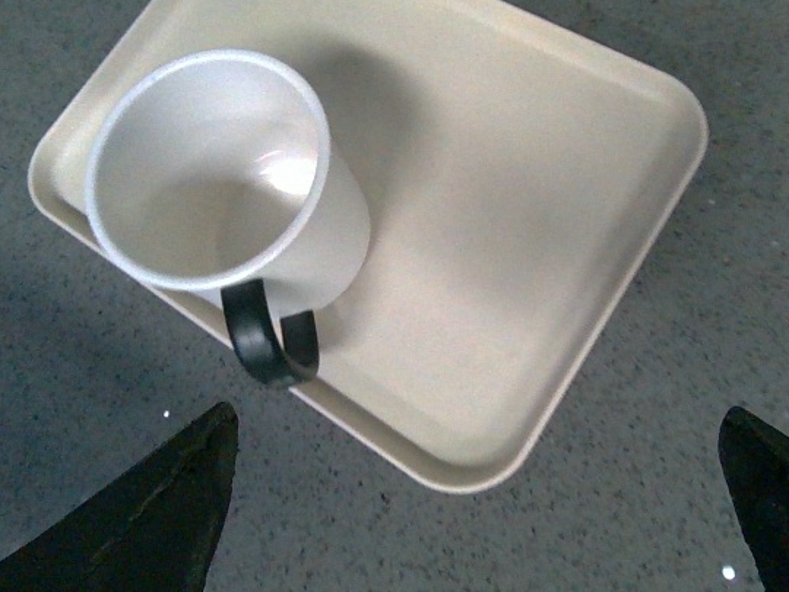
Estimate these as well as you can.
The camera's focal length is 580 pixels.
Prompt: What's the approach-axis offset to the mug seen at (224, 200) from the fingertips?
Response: 20.2 cm.

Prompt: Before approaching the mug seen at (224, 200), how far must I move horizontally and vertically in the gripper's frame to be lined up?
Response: Left by 11.4 cm and down by 3.8 cm.

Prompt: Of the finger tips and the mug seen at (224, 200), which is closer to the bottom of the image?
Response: The finger tips.

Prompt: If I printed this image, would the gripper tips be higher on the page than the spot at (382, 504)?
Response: Yes.

